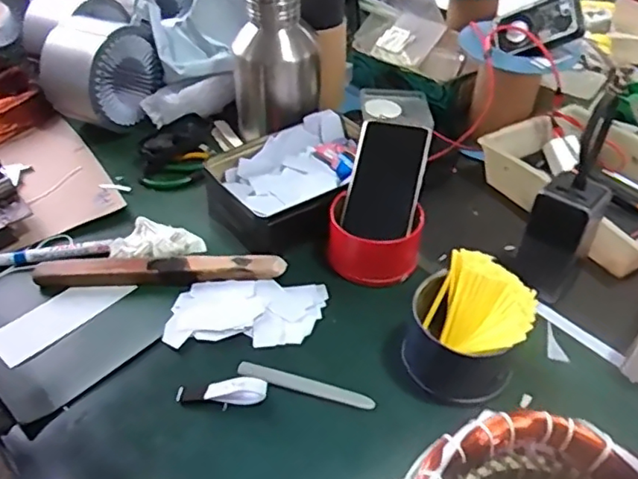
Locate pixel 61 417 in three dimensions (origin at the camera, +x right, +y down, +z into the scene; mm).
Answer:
(-238, 165, 515)

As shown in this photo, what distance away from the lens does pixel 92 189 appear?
775mm

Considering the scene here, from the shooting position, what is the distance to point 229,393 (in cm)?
52.7

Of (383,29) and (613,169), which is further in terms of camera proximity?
(383,29)

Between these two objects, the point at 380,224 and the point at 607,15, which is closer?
the point at 380,224

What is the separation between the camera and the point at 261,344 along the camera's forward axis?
576 millimetres

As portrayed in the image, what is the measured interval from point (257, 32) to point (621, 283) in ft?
1.774

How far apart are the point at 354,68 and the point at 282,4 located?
276mm

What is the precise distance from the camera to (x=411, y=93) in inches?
34.35

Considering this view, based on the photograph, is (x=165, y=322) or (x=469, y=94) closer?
(x=165, y=322)

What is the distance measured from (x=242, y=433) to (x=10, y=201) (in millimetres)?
450

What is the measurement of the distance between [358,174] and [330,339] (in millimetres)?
198

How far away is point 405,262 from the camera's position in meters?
0.653

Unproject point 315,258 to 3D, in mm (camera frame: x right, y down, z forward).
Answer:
(-4, 22, 678)

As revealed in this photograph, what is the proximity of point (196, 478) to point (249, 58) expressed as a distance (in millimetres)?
533

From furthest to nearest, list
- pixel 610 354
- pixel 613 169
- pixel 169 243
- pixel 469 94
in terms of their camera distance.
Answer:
pixel 469 94
pixel 613 169
pixel 169 243
pixel 610 354

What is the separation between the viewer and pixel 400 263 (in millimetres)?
652

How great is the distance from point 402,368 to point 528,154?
40.1 cm

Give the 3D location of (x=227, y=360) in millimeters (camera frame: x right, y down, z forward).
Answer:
(-90, 120, 561)

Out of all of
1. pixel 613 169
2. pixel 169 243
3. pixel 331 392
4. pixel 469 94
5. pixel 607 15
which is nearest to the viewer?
pixel 331 392

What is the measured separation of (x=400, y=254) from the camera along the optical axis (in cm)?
65.0

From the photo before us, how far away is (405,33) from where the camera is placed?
92.6 cm

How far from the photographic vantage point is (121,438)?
50.3cm
